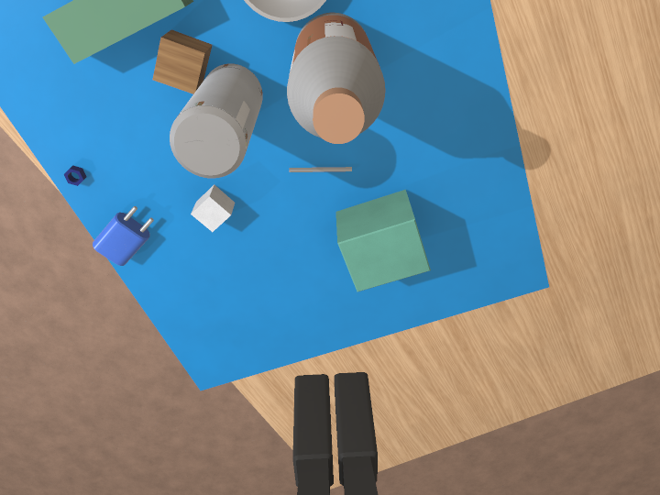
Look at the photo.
(1) What's the lateral misalignment of the block located at (380, 241) relative to the jaws? Give it in cm.
Solution: Right by 5.9 cm.
(2) The block located at (104, 22) sideways from the fingers: how far? Give it in cm.
Solution: Left by 16.4 cm.
(3) Say whether the arm needs to shift left or right to align with the can.
Solution: Left.
(4) Given the gripper's current pointing direction, how far ahead of the fingertips is the block located at (380, 241)? Give it in cm.
Solution: 34.2 cm.
(5) From the fingertips, how far forward (along the gripper axis) is the can? Give it in cm.
Solution: 28.2 cm.
(6) How far ahead of the fingertips is the block located at (104, 22), measured along the gripper's pointing direction? Give it in cm.
Solution: 38.7 cm.
